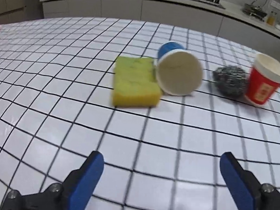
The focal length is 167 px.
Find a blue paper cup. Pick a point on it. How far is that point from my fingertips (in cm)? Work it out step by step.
Where the fingertips would meet: pixel (158, 153), depth ≈ 13.1 cm
Blue paper cup: pixel (178, 74), depth ≈ 22.4 cm
Forward = object depth − fingertip depth = 22.4 − 13.1 = 9.3 cm
Right of the fingertips ≈ 2.7 cm
Down from the fingertips ≈ -8.3 cm
Total distance = √(forward² + right² + down²) = √(9.3² + 2.7² + (-8.3)²) = 12.8 cm
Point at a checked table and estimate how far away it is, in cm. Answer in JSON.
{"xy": [56, 75], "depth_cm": 24.2}
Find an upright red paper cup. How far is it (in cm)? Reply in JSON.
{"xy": [265, 83], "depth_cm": 22.2}
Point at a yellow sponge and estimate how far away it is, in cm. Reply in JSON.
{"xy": [136, 82], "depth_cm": 22.0}
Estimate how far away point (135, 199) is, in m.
0.139
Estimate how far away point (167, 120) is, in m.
0.210
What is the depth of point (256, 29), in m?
1.274
